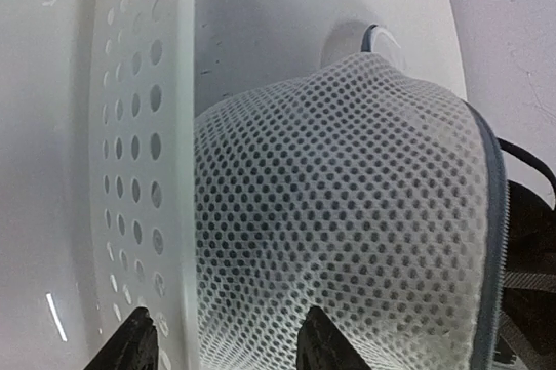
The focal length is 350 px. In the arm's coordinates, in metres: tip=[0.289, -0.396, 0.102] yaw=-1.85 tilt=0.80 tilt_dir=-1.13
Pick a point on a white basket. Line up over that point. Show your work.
White basket: at (52, 12)
Spot straight below the gripper: (119, 255)
Gap right in the picture: about -0.039 m
Gap up in the picture: about 0.119 m
Picture right, in the arm's axes = (cos(yaw), sin(yaw)) = (cos(-1.85), sin(-1.85)) = (-0.276, -0.961)
Picture up, in the arm's axes = (-sin(yaw), cos(yaw)) = (0.961, -0.276)
Move = gap right * picture right + gap up * picture up = -0.039 * (-0.276, -0.961) + 0.119 * (0.961, -0.276) = (0.125, 0.005) m
New position = tip + move = (0.289, -0.396) + (0.125, 0.005) = (0.414, -0.391) m
Length of the move = sqrt(0.125^2 + 0.005^2) = 0.125 m
Lined up already (within 0.02 m)? 0.125 >= 0.02, so no
